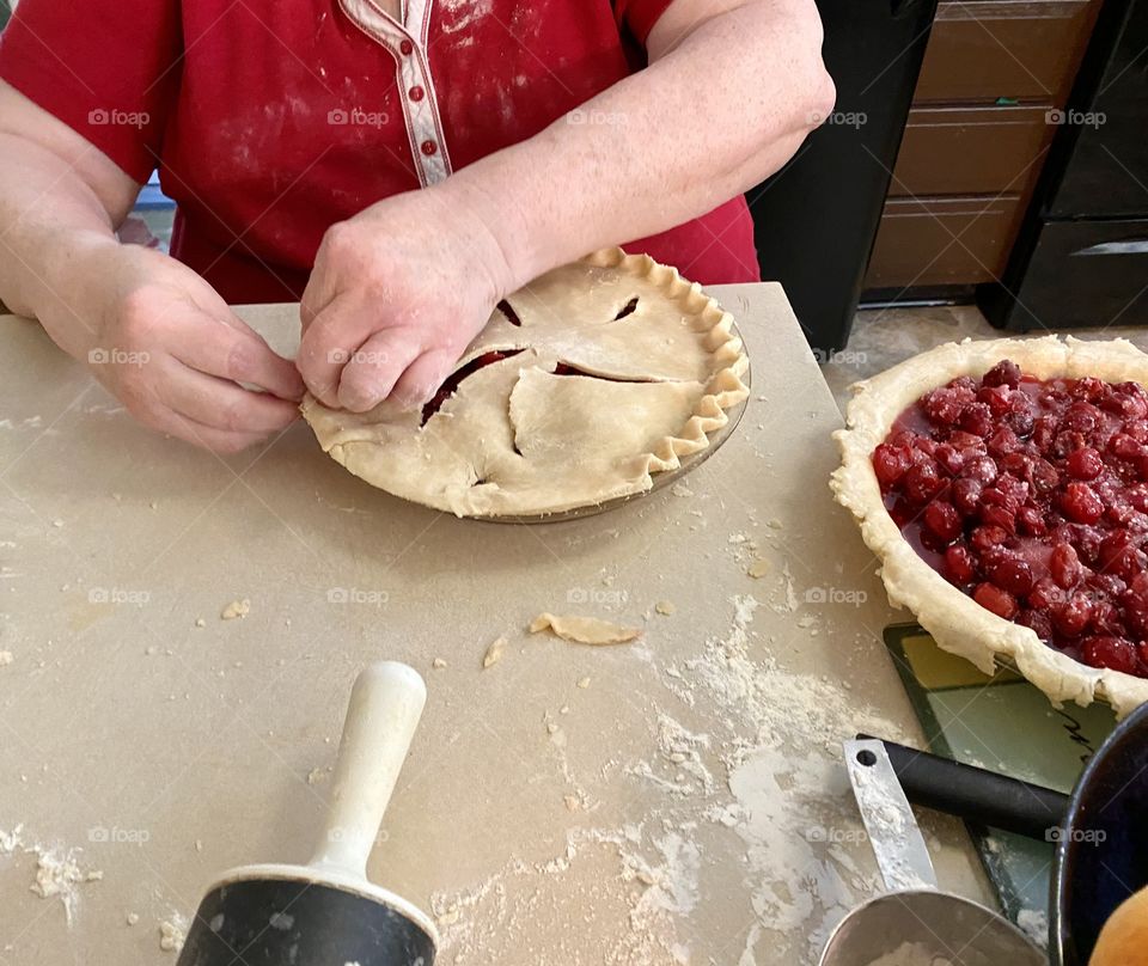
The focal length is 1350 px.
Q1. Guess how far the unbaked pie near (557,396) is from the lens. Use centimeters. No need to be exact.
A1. about 75 cm

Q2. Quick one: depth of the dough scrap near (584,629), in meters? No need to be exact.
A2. about 0.68 m

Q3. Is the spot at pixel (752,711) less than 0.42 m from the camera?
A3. no

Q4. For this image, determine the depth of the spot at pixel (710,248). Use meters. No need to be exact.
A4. about 0.90 m

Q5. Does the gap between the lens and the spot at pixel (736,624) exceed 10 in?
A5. yes

